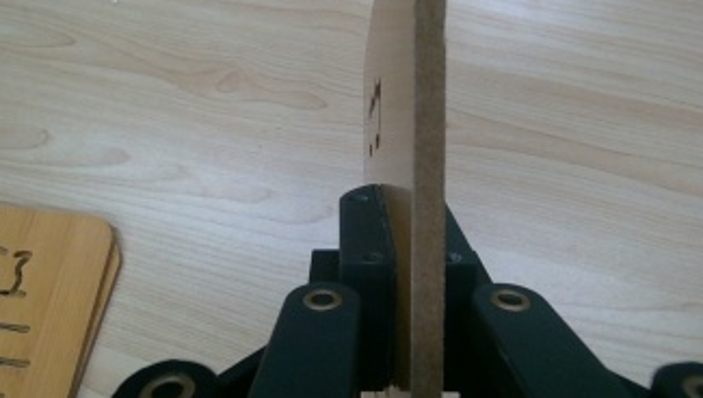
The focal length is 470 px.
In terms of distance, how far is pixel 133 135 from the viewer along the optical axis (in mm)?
260

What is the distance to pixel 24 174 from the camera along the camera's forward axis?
10.04 inches

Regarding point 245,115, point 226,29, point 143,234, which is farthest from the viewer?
point 226,29

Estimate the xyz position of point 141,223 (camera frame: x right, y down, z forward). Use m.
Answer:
(-0.109, 0.013, 0.242)

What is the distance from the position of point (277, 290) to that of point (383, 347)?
15.3cm

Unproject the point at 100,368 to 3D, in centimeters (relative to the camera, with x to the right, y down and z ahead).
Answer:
(-11.8, 8.0, 21.9)

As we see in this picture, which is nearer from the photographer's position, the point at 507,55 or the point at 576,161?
the point at 576,161

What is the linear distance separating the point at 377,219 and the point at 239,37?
22.0 cm

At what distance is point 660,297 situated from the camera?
0.714 feet

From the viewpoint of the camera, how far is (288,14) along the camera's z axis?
11.14 inches

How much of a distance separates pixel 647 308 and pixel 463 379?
18.4 cm

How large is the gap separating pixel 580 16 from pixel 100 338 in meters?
0.31

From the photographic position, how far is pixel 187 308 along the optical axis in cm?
22.6

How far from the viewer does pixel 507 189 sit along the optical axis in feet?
0.78

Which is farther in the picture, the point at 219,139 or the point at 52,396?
the point at 219,139

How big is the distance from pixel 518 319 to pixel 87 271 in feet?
0.72

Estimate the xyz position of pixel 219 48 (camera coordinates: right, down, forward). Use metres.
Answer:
(-0.078, -0.089, 0.276)

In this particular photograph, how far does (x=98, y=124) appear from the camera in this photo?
0.26 meters

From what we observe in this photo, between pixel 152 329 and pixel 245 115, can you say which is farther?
pixel 245 115

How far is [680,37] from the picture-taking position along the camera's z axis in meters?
0.26

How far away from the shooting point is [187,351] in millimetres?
220

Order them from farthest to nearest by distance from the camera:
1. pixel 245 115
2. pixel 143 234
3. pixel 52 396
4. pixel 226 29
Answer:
1. pixel 226 29
2. pixel 245 115
3. pixel 143 234
4. pixel 52 396

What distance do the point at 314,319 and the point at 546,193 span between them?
0.648 feet
